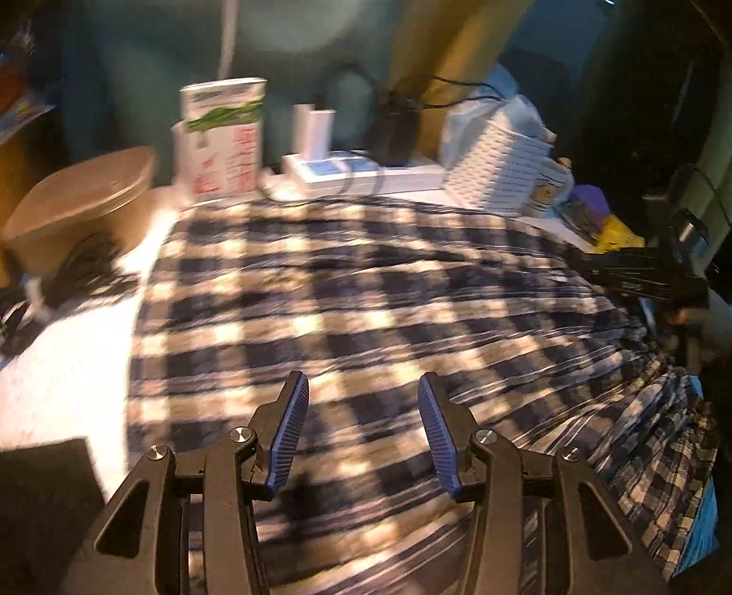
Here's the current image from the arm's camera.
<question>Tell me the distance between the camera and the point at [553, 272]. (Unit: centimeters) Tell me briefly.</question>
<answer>Estimated at 24.8 centimetres.</answer>
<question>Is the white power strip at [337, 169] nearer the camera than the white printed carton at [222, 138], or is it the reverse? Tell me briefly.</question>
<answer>The white printed carton is nearer.</answer>
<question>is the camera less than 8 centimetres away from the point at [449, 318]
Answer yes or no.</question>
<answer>no</answer>
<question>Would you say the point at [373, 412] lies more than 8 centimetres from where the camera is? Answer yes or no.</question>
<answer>yes</answer>
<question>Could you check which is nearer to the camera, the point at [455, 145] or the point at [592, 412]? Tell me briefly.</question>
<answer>It looks like the point at [592, 412] is nearer.</answer>
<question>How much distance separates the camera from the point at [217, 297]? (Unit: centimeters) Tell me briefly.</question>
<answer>Roughly 16.9 centimetres.</answer>
